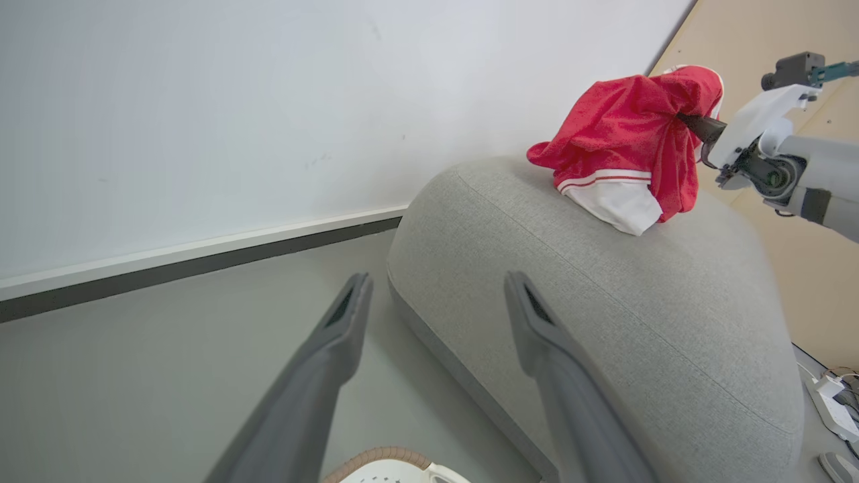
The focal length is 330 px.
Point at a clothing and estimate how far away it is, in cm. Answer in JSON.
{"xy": [624, 141], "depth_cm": 39.9}
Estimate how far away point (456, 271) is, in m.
0.456
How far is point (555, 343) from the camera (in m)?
0.077
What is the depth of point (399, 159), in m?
0.730
